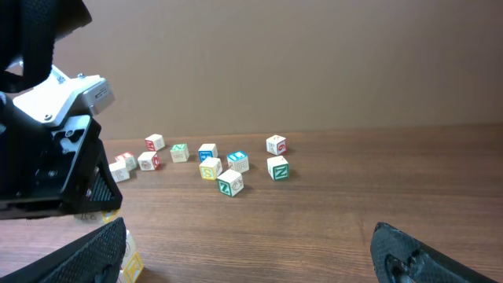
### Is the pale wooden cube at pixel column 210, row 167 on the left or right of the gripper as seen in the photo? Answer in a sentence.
It's left for the pale wooden cube at pixel column 210, row 167.

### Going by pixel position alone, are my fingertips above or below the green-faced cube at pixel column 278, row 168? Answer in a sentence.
The fingertips appear below the green-faced cube at pixel column 278, row 168 in the image.

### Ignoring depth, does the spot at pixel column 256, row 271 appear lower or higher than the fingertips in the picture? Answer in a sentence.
In the picture, the spot at pixel column 256, row 271 appears lower than the fingertips.

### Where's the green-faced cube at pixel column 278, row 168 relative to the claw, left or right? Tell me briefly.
From what I can see, right.

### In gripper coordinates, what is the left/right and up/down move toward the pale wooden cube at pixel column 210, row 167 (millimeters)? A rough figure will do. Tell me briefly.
Shift 73 mm left and 166 mm down.

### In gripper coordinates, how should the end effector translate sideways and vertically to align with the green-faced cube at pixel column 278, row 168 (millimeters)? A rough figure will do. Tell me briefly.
Go 49 mm right and 157 mm down.

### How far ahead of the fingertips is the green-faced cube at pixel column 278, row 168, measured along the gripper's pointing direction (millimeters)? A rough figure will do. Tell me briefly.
About 312 mm.

